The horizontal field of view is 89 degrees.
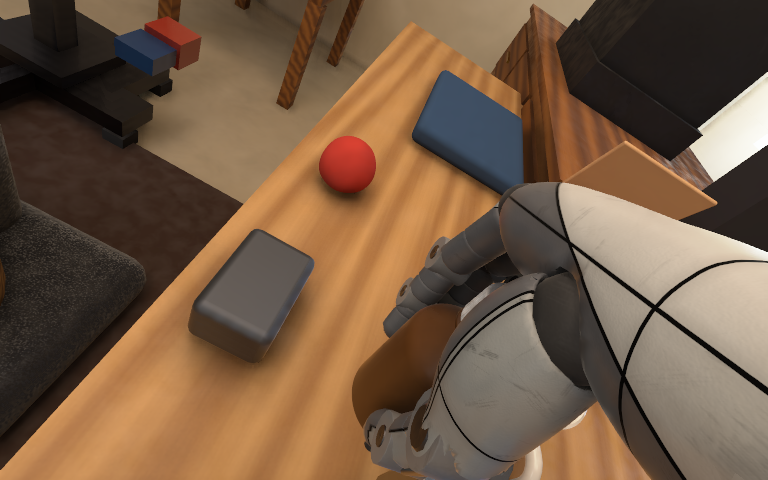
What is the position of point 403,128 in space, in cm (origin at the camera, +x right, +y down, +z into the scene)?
(3.1, -17.9, 62.9)

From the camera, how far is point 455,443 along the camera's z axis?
9.6 centimetres

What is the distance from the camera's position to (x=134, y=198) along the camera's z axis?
1.195 m

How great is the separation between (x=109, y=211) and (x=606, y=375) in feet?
4.449

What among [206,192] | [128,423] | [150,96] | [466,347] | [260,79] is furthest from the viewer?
[260,79]

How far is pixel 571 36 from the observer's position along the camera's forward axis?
1.106 m

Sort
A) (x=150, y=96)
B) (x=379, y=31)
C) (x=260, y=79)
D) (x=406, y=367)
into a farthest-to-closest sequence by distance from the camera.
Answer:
(x=379, y=31) → (x=260, y=79) → (x=150, y=96) → (x=406, y=367)

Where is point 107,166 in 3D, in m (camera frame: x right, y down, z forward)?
(-0.859, -0.228, 1.220)

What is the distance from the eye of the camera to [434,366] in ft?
0.482

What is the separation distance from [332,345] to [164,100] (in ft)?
5.155

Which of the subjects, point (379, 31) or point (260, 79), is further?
point (379, 31)

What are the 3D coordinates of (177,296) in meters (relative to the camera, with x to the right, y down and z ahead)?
(-0.159, 0.043, 0.302)

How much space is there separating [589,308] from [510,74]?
1.383 meters

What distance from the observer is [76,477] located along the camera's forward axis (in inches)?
8.51

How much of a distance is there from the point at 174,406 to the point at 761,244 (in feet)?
2.506

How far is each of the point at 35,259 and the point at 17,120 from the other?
0.602 m

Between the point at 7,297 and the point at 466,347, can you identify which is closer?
the point at 466,347

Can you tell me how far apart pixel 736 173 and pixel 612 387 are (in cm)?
73.5

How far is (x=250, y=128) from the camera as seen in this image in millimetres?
1655

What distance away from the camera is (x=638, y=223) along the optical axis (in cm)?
7.8

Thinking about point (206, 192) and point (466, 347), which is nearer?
point (466, 347)

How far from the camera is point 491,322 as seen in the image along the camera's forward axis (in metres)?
0.087

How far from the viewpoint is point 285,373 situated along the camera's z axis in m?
0.303
